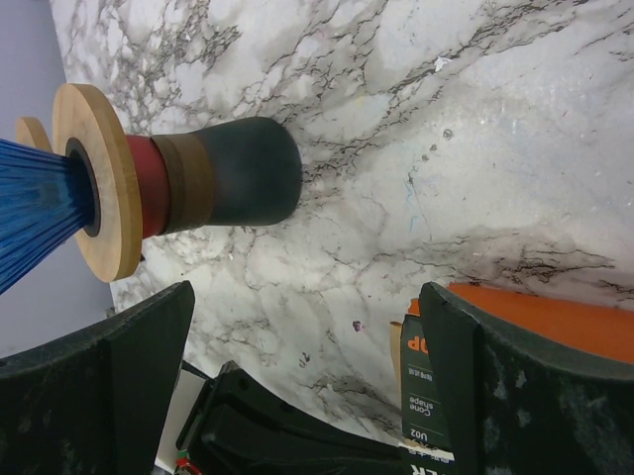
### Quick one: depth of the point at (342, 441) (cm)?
The camera is separated from the point at (342, 441) by 23.7 cm.

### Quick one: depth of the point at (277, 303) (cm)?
The camera is separated from the point at (277, 303) by 36.7 cm.

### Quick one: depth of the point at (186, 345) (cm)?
The camera is separated from the point at (186, 345) by 55.2 cm.

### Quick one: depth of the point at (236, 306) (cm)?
The camera is separated from the point at (236, 306) by 42.5 cm.

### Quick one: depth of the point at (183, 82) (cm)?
The camera is separated from the point at (183, 82) by 40.5 cm.

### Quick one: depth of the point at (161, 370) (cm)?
The camera is separated from the point at (161, 370) by 12.0 cm.

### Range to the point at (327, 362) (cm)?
Seen from the camera, the point at (327, 362) lies at a depth of 33.2 cm.

